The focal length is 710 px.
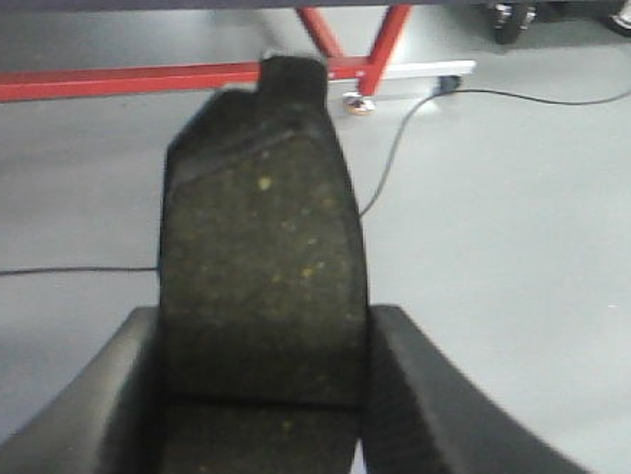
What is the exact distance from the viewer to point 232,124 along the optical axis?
116 mm

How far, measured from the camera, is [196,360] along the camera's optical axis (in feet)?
0.383

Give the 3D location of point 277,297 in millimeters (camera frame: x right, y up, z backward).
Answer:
(-6, -10, -116)

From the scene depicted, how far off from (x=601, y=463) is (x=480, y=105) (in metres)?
1.048

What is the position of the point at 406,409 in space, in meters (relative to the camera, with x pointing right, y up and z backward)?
(0.012, -0.022, -0.097)

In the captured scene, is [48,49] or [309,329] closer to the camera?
[309,329]

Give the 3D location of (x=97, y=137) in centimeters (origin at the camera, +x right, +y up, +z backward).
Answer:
(-50.8, 23.0, -161.3)

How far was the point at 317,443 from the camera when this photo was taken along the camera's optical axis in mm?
122

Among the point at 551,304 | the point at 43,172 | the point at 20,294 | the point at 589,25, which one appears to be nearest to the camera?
the point at 20,294

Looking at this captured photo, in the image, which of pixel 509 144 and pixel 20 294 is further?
pixel 509 144

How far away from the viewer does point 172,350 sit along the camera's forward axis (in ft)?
0.382

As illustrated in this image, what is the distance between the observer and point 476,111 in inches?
80.13

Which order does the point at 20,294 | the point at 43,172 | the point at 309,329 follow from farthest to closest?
the point at 43,172
the point at 20,294
the point at 309,329

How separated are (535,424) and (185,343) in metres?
1.357

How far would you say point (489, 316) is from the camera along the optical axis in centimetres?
155.0

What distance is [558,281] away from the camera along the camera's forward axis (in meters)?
1.668

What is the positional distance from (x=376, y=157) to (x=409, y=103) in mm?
274

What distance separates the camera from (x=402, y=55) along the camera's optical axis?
7.002 ft

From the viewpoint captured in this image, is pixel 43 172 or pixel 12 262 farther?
pixel 43 172

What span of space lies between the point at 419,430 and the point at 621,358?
1.613 m

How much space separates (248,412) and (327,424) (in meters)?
0.013

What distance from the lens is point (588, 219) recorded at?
183.6 centimetres

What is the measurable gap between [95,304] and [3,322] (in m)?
0.163
